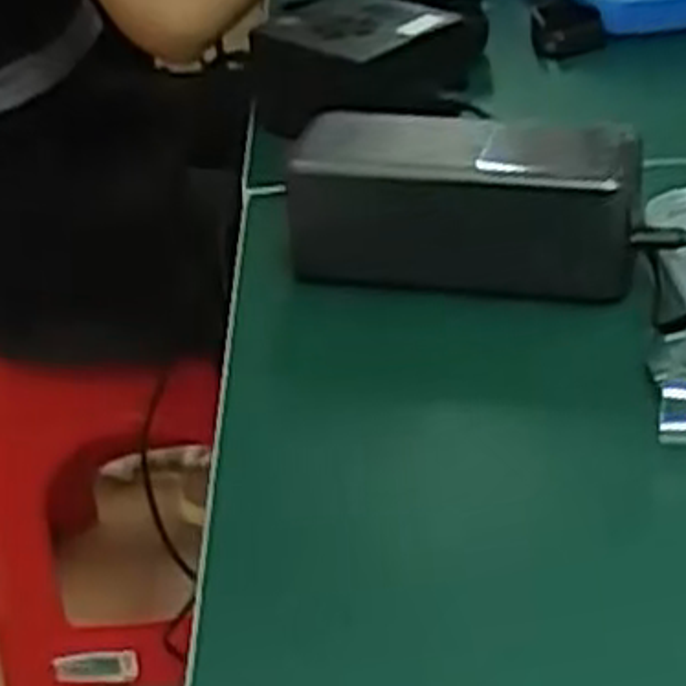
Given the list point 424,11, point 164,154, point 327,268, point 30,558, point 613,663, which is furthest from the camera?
point 30,558

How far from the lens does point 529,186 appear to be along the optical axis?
1.562 ft

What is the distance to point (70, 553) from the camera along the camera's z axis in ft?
5.28

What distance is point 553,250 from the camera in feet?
1.60

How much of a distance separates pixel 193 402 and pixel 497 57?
1.528 ft

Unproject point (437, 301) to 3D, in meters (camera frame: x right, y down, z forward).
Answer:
(0.036, -0.016, 0.506)

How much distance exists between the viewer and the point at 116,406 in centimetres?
110.2

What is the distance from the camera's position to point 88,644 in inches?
49.19

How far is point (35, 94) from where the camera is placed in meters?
1.00

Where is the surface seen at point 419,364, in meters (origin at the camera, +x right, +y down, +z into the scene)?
(0.028, 0.008, 0.479)

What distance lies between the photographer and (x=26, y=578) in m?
1.24

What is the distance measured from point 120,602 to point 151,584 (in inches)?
1.66

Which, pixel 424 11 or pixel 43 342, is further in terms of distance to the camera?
pixel 43 342

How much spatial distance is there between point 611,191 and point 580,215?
0.01 metres

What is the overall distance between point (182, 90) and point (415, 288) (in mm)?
459

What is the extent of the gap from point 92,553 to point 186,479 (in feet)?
0.46

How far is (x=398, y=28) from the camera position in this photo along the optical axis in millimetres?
629

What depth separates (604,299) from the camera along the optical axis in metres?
0.49

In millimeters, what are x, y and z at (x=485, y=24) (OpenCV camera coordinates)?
(75, -168, 702)

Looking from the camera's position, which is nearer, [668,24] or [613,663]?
[613,663]

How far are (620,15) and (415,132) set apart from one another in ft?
0.88

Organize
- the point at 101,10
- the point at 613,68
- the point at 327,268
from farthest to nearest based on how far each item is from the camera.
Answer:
the point at 101,10 > the point at 613,68 > the point at 327,268
